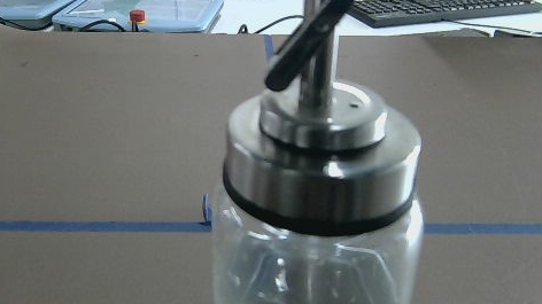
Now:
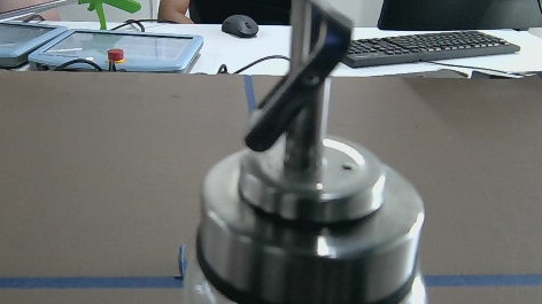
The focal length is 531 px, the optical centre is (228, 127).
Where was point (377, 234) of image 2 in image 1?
[378, 160]
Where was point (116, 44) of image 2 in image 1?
[137, 5]
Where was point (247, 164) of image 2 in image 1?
[266, 103]
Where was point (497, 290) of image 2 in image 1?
[505, 238]
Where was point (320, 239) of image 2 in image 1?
[330, 163]
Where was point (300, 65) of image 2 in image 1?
[312, 15]
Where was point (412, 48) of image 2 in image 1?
[435, 7]
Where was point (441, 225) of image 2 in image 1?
[454, 178]
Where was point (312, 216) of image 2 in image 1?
[323, 145]
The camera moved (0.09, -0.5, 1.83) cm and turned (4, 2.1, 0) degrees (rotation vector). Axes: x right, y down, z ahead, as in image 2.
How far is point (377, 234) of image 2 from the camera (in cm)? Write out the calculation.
Same point in image 1: (378, 160)
Lens distortion: small
Without the rotation = (378, 160) rotated by (-4, -2.1, 0) degrees = (358, 197)
Disparity in y = 197 − 234 = -37 px
Pixels from centre = 197 − 127 = 70 px
Depth = (focal length × move down − pixels from centre × move ahead) / disparity = (531 × (-0.5) − 70 × 1.83) / (-37) = (-265.5 − 128.1) / (-37) = -393.6 / (-37) = 10.6 cm
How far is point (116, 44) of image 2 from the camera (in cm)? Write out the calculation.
Same point in image 1: (137, 5)
Lens distortion: small
Without the rotation = (137, 5) rotated by (-4, -2.1, 0) degrees = (118, 43)
Disparity in x = 118 − 116 = 2 px, too small to triangulate
Depth ≈ 106.7 cm
